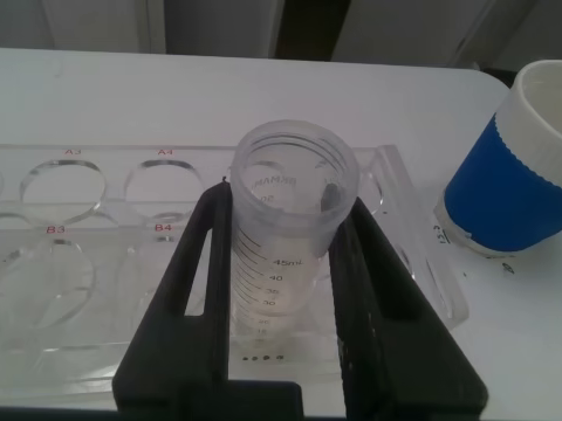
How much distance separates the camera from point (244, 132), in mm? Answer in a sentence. Point (244, 132) sits 258 mm from the camera.
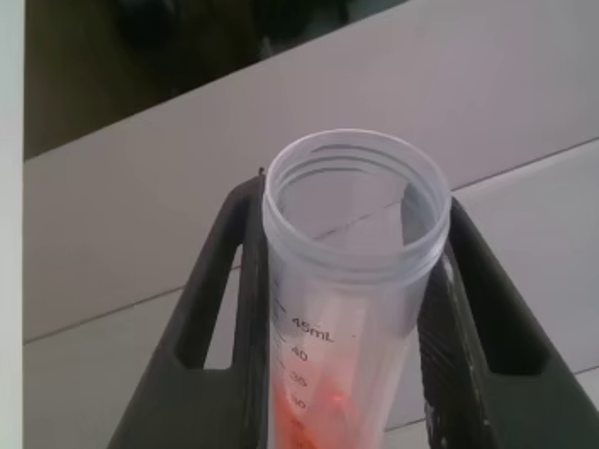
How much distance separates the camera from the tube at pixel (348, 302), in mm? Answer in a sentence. The tube at pixel (348, 302) sits 99 mm from the camera.
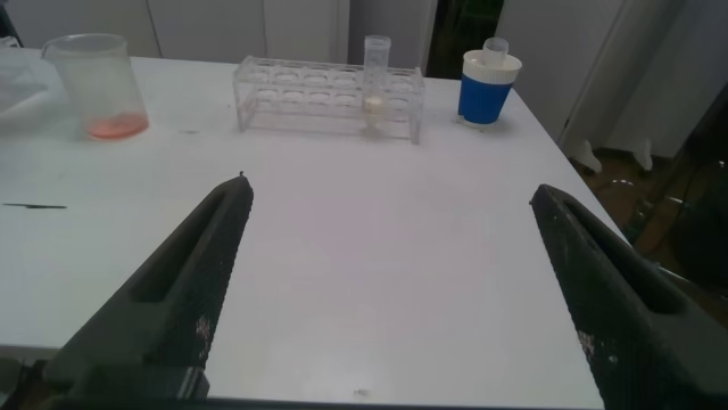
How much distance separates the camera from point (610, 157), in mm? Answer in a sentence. Point (610, 157) sits 1851 mm from the camera.
